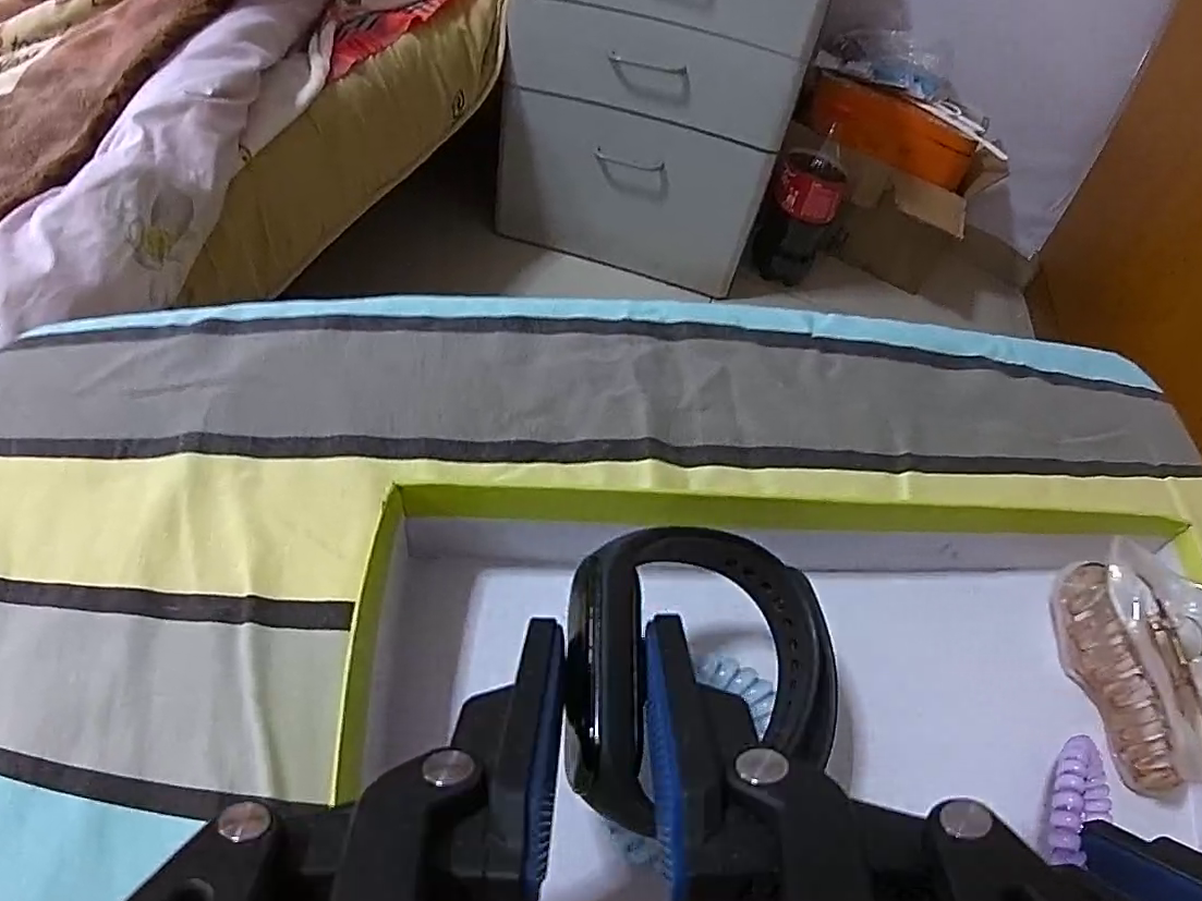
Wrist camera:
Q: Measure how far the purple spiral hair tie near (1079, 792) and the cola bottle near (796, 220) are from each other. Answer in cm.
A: Roughly 94.9 cm.
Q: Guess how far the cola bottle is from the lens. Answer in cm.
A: Estimated at 94.3 cm.
